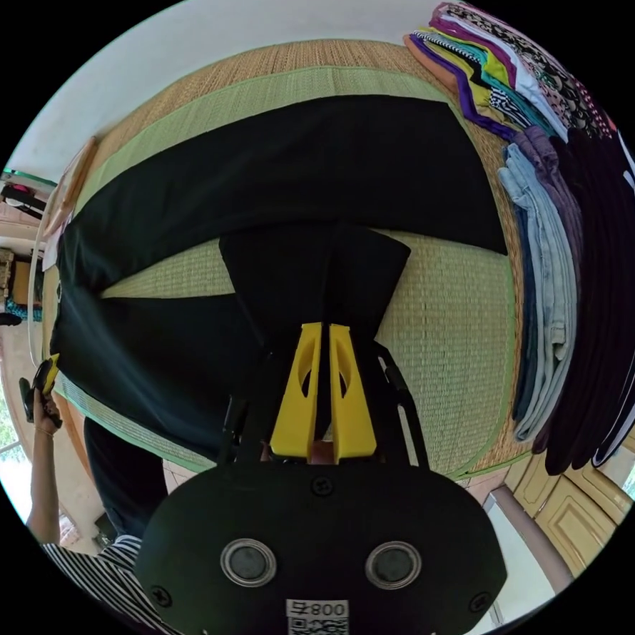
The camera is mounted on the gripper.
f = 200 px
Say the depth of the point at (429, 412). Measure in centimeters. Answer in JSON.

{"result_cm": 20}

What's the spatial distance between the point at (446, 202) and the point at (280, 183) in centimeters? Answer in JSON.

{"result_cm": 20}

Estimate depth: the point at (446, 202). Measure in centimeters. Answer in JSON.

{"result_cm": 19}

